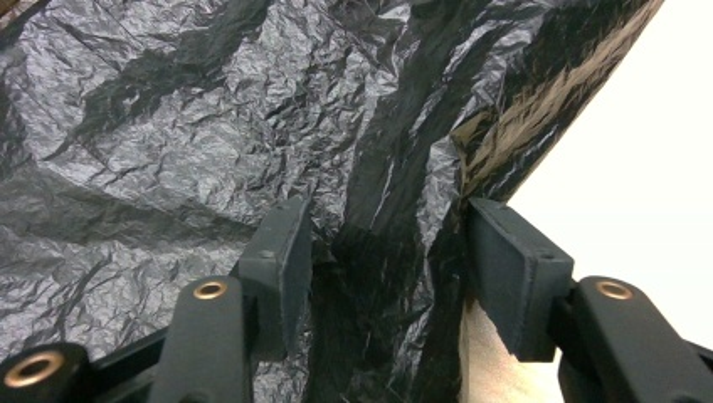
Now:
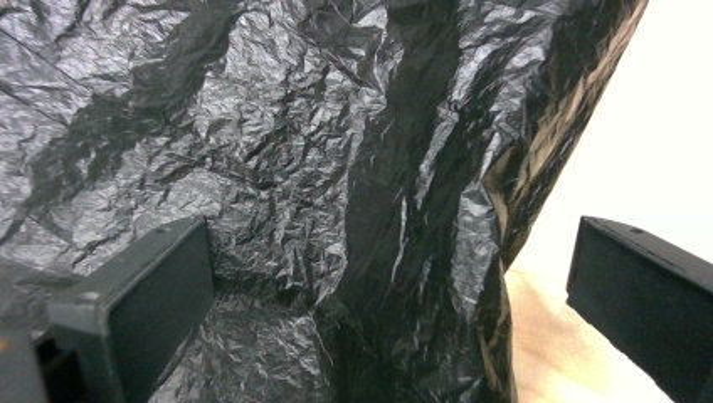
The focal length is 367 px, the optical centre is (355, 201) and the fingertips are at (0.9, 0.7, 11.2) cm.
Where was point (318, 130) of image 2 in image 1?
[334, 102]
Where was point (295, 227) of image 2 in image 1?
[301, 184]
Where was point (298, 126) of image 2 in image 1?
[317, 96]
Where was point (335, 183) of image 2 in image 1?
[343, 151]
